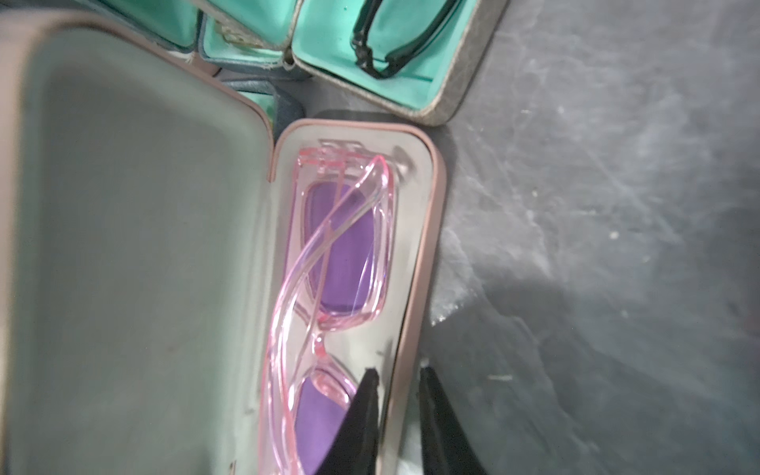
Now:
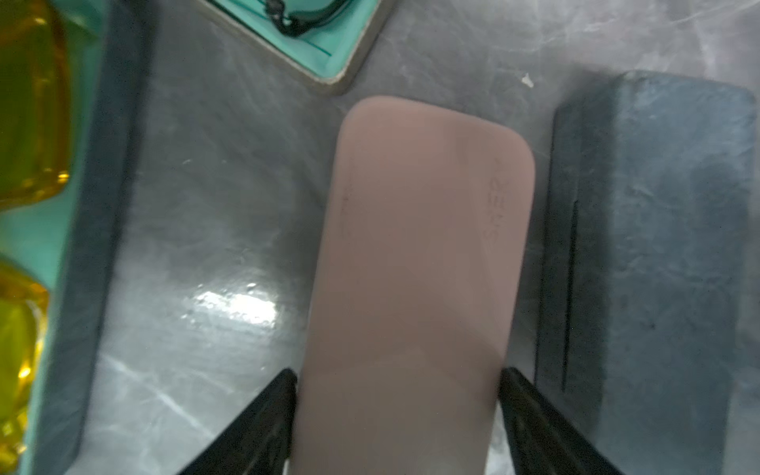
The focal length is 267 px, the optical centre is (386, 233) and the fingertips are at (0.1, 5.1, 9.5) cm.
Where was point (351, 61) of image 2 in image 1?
[449, 81]
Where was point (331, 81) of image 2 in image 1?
[426, 111]
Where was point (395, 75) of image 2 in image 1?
[519, 76]
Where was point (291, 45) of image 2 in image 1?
[388, 86]
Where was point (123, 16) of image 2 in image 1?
[282, 108]
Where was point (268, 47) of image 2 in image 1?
[367, 96]
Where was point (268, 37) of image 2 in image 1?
[367, 86]
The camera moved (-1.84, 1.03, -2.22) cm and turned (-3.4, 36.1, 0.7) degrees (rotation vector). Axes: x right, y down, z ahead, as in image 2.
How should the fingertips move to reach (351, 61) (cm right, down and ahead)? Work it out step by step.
Match in image 1: (449, 81)
Lens distortion: small
Without the rotation = (449, 81) rotated by (3.4, -36.1, -0.7) degrees = (270, 49)
Disparity in x = 270 - 351 = -81 px
Pixels from centre = 270 - 386 = -116 px
Depth = (focal length * move right - pixels from centre * move ahead) / disparity = (267 * (-1.84) - (-116) * (-2.22)) / (-81) = (-491.28 - 257.52) / (-81) = -748.8 / (-81) = 9.2 cm
Right of the camera ~ -1.2 cm
Down from the camera ~ -5.6 cm
From the fingertips = (right, down, depth) - fingertips = (-1.2, -5.6, 9.2) - (0.1, 5.1, 9.5) = (-1.3, -10.7, -0.3) cm
Would closing now pinch that exact spot? no
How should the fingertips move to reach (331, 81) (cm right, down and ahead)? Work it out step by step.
Match in image 1: (426, 111)
Lens distortion: small
Without the rotation = (426, 111) rotated by (3.4, -36.1, -0.7) degrees = (243, 75)
Disparity in x = 243 - 331 = -88 px
Pixels from centre = 243 - 386 = -143 px
Depth = (focal length * move right - pixels from centre * move ahead) / disparity = (267 * (-1.84) - (-143) * (-2.22)) / (-88) = (-491.28 - 317.46) / (-88) = -808.74 / (-88) = 9.2 cm
Right of the camera ~ -1.9 cm
Down from the camera ~ -4.9 cm
From the fingertips = (right, down, depth) - fingertips = (-1.9, -4.9, 9.2) - (0.1, 5.1, 9.5) = (-2.0, -10.0, -0.3) cm
Would closing now pinch that exact spot? no
